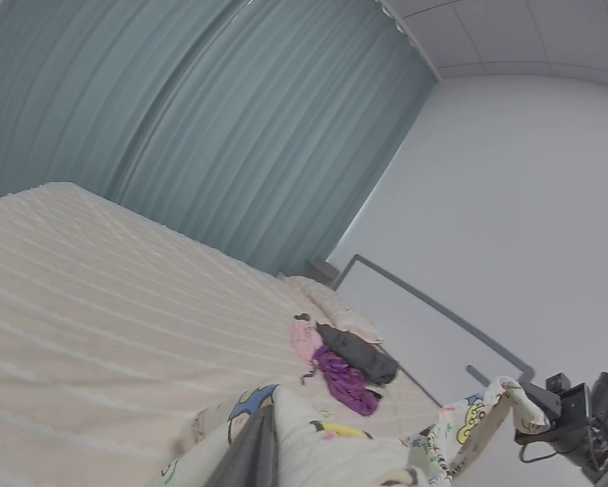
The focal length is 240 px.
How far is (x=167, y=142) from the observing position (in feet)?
4.43

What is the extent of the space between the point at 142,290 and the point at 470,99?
8.898ft

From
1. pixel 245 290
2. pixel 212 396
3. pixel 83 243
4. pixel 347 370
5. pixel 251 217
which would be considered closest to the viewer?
pixel 212 396

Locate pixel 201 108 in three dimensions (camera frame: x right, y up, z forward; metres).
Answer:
(-0.624, 0.882, 1.389)

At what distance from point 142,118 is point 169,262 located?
3.391ft

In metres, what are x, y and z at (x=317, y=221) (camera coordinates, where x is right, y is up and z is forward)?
(0.114, 0.191, 2.070)

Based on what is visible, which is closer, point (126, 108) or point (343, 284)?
point (126, 108)

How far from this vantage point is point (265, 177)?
5.674 feet

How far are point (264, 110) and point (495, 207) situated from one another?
1.61m

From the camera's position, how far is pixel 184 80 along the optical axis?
128.3cm

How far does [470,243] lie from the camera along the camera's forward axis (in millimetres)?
1354

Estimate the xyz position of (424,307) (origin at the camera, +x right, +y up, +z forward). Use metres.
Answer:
(0.742, -0.364, 1.370)

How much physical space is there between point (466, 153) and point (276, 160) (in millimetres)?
1426

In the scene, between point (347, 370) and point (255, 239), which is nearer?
point (347, 370)

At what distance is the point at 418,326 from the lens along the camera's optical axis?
4.384ft

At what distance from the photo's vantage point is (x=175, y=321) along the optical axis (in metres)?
0.53

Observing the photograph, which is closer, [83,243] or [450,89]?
[83,243]

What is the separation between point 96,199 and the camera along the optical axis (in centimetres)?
96.3

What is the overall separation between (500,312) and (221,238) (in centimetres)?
179.5

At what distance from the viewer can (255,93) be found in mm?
1518

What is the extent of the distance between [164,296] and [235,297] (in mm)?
344

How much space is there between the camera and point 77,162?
1090mm

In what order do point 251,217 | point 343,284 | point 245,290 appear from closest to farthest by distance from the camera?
point 245,290 < point 251,217 < point 343,284
